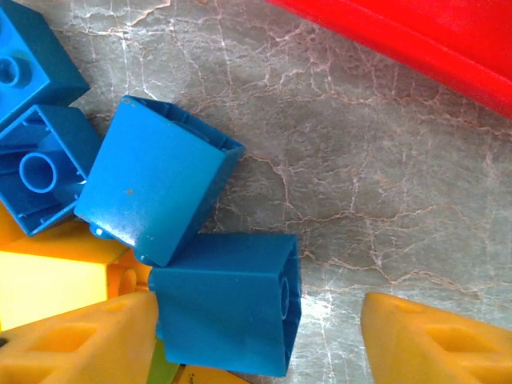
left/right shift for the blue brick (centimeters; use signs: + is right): -0.9
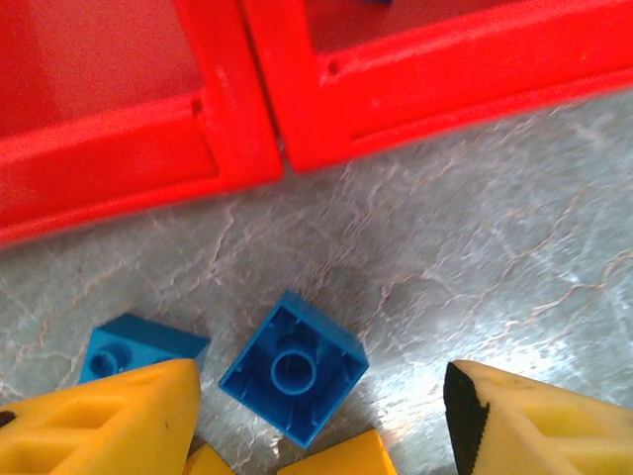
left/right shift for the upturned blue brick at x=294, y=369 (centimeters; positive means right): -0.7
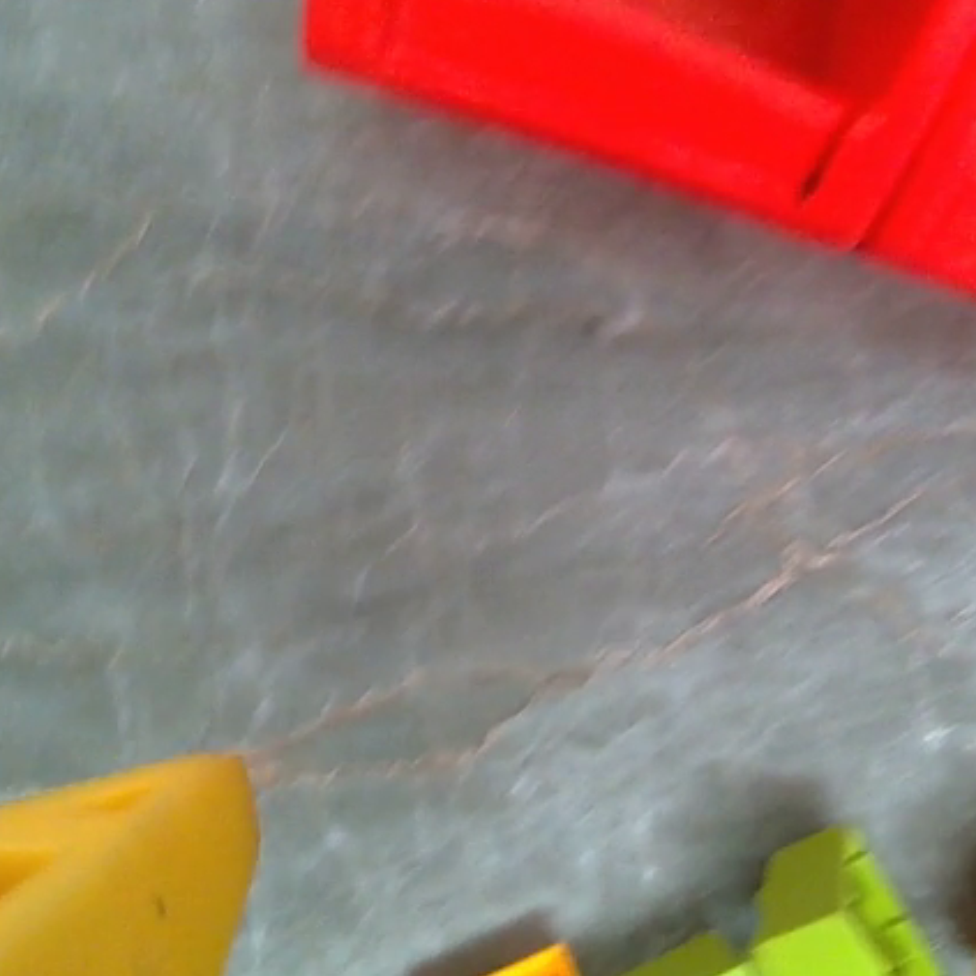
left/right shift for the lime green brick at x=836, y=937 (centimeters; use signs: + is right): +4.1
